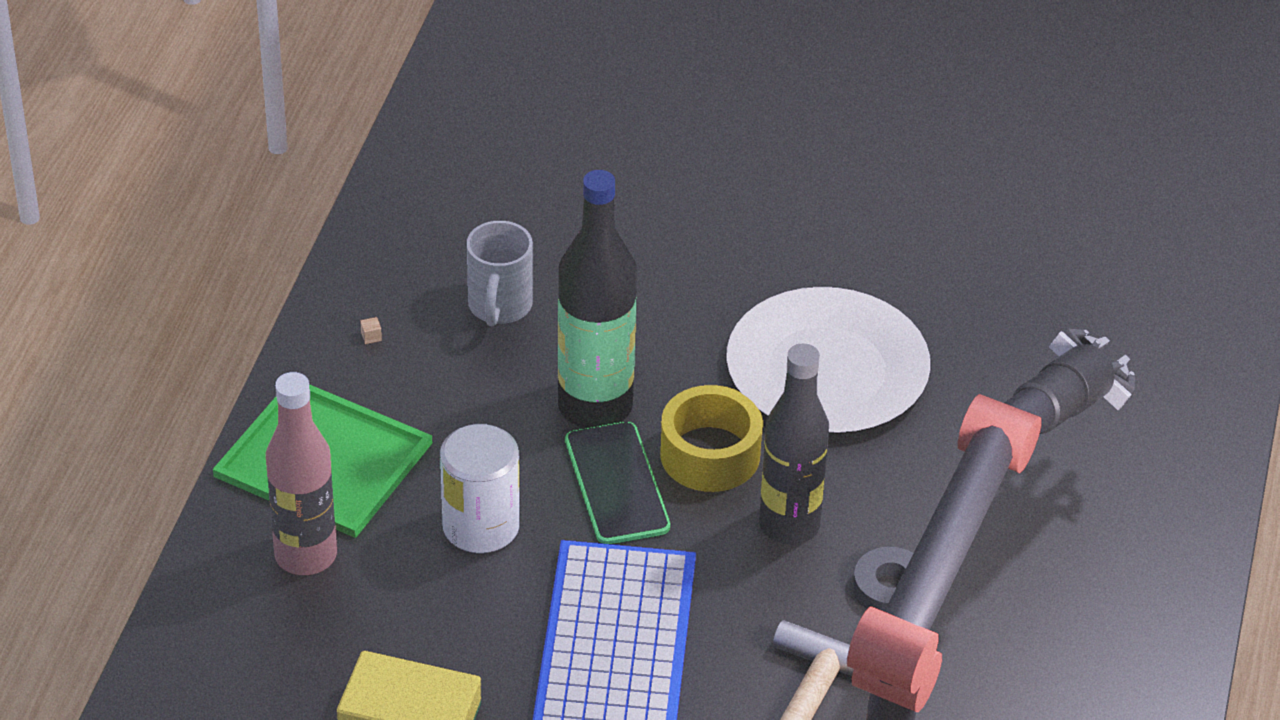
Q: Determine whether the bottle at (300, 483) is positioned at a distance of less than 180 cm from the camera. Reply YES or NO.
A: NO
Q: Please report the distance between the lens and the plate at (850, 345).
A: That's 327 cm.
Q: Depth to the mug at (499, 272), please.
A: Approximately 323 cm.
